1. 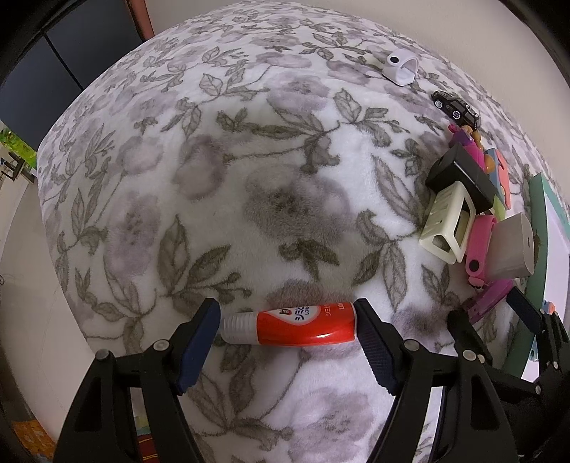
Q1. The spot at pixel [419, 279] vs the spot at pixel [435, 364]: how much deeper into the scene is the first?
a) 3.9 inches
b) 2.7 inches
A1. b

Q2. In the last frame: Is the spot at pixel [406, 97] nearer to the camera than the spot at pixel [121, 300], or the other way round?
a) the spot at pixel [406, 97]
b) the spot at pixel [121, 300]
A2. b

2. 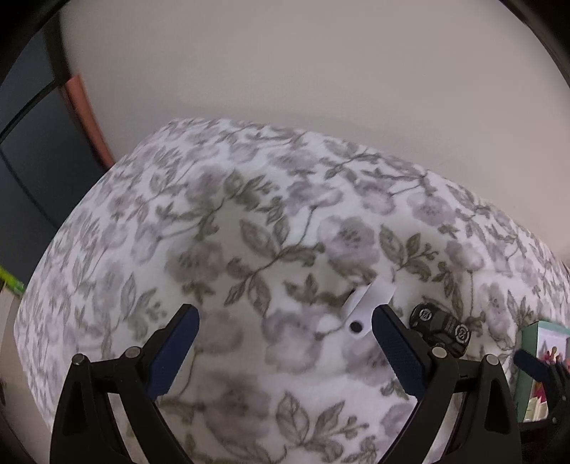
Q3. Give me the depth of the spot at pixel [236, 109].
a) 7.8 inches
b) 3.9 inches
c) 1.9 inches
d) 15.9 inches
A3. d

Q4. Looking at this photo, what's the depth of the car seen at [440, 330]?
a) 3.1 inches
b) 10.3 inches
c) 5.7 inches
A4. c

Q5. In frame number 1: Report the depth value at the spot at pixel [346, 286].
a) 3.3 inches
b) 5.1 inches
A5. b

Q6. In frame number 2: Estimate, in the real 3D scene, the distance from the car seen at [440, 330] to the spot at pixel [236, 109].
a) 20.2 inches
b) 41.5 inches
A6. a

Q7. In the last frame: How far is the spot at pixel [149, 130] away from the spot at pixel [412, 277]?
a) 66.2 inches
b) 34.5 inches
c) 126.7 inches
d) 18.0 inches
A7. b

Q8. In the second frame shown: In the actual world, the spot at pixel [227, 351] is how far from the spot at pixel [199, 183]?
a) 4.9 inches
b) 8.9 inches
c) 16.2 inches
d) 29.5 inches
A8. b

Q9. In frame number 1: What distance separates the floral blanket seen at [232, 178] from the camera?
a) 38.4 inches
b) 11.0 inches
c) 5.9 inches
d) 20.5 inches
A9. c

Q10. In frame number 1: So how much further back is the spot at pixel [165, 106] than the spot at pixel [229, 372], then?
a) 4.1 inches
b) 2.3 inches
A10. b

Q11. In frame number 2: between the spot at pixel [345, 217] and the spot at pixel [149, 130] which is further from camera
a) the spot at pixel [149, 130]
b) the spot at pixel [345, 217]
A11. a

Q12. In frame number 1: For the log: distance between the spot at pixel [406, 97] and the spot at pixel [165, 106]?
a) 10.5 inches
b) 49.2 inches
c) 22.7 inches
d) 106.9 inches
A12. a

